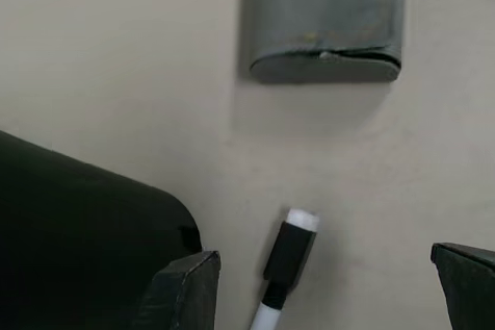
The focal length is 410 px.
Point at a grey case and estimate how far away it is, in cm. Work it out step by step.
Pixel: (328, 20)
Edges: (253, 23), (402, 23)
Span in pixels = 402 - 253 = 149 px
Real span: about 5.3 cm
Distance = focal length * real span / span in pixels = 410 * 5.3 / 149 = 14.6 cm
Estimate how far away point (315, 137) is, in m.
0.168
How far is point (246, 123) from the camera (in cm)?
17.4
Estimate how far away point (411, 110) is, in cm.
16.1
